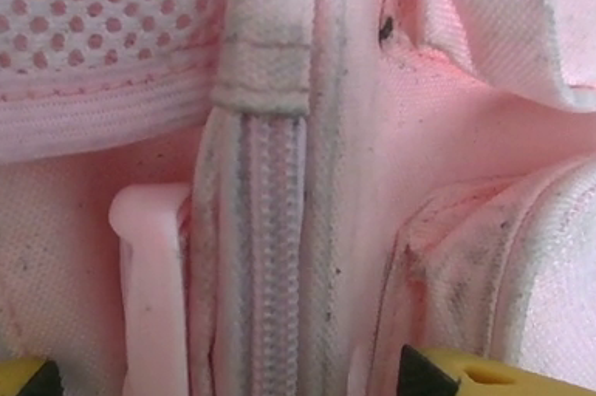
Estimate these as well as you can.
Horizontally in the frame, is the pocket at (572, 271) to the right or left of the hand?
right
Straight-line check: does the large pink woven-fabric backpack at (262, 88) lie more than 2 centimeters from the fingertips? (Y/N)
Y
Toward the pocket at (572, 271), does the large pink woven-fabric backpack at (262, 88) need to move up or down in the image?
down
